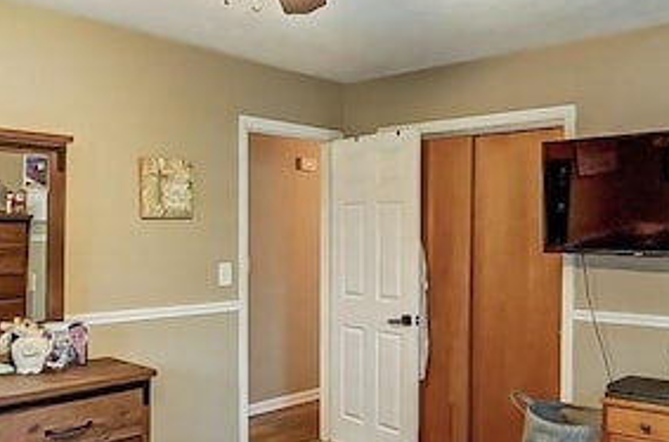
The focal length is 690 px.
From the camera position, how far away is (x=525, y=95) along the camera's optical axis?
3.81 m

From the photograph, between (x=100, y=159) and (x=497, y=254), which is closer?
(x=100, y=159)

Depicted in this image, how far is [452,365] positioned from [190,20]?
247 centimetres

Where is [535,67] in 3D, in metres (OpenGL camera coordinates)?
(1.11, 0.84, -3.78)

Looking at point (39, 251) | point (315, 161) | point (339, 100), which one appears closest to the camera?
point (39, 251)

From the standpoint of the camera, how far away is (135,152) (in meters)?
3.56

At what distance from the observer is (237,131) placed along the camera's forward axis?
159 inches

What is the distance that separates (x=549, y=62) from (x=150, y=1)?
2.08 meters

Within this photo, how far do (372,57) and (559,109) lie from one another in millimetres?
1097

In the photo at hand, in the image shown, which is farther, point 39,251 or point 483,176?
point 483,176

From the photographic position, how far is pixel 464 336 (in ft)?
13.6

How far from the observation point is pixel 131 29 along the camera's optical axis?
11.6 feet

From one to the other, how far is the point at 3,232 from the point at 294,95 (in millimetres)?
1972

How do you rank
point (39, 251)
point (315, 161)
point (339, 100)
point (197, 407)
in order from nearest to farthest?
point (39, 251) < point (197, 407) < point (339, 100) < point (315, 161)

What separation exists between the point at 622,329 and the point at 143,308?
247 centimetres

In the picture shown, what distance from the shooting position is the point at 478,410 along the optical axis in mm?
4100

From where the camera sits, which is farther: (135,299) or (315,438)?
(315,438)

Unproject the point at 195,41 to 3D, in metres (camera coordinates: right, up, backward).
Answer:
(-0.73, 0.95, -3.73)

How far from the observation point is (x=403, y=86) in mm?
4401

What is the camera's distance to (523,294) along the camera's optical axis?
12.9 ft

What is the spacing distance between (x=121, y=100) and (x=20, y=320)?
1.18 meters

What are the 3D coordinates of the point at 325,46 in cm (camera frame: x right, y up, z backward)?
(-4, 94, -376)

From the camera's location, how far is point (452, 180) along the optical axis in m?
4.21
